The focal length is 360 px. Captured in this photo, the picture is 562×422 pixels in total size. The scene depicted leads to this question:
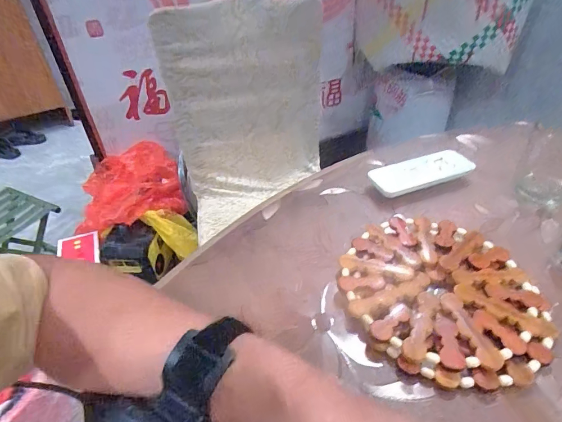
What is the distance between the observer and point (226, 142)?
3.336ft

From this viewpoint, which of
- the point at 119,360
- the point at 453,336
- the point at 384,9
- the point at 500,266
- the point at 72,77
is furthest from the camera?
the point at 72,77

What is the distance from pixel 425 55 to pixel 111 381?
1261 millimetres

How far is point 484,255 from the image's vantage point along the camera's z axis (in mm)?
342

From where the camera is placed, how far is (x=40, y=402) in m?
0.80

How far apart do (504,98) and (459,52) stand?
0.38 metres

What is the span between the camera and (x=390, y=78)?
1.34 m

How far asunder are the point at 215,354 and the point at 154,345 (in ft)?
0.19

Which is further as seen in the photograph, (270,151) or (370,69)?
(370,69)

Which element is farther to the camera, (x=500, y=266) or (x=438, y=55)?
(x=438, y=55)

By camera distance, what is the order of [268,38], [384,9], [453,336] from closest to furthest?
[453,336]
[268,38]
[384,9]

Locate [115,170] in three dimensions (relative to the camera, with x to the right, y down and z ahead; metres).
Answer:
(-0.617, -0.152, 1.351)

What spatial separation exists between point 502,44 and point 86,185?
4.964ft

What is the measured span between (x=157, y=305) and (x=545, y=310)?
0.31 metres

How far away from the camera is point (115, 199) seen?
3.922 feet

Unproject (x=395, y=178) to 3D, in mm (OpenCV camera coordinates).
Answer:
(141, -40, 444)

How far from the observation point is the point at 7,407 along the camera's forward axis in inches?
32.23

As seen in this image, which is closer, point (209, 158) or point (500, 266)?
point (500, 266)

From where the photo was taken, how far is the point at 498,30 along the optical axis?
1.09m

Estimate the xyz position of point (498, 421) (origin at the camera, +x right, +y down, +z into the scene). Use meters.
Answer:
(0.148, 0.143, 0.246)

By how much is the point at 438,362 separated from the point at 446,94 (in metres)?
1.27

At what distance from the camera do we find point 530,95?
1355 millimetres

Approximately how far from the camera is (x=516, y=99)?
53.81 inches
